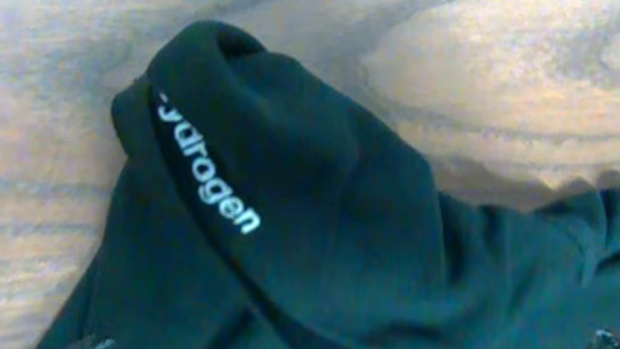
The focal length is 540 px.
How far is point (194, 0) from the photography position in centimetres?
20.1

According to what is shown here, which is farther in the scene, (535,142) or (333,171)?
(535,142)

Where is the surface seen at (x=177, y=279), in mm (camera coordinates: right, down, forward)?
(-39, 32, 169)

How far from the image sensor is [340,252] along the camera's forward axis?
0.526 feet

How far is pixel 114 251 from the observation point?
0.564 feet

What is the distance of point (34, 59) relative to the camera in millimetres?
188

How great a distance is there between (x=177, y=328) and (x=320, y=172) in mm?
64

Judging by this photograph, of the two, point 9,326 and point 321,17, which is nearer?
point 9,326

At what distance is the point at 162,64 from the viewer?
163 mm

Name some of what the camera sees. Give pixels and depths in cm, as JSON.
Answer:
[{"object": "white logo", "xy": [209, 177], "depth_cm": 15.9}, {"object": "dark cloth", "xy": [368, 284], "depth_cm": 16.0}]

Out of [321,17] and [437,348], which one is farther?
[321,17]

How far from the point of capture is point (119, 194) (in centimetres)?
17.7

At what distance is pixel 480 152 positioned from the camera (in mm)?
208

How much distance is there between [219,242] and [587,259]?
12.7 cm

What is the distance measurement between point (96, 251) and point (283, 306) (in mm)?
65

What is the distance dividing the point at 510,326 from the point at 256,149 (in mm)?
99

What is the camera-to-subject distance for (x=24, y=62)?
18.7 centimetres

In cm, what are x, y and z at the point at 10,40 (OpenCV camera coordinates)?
(-9.9, -4.4, 18.8)
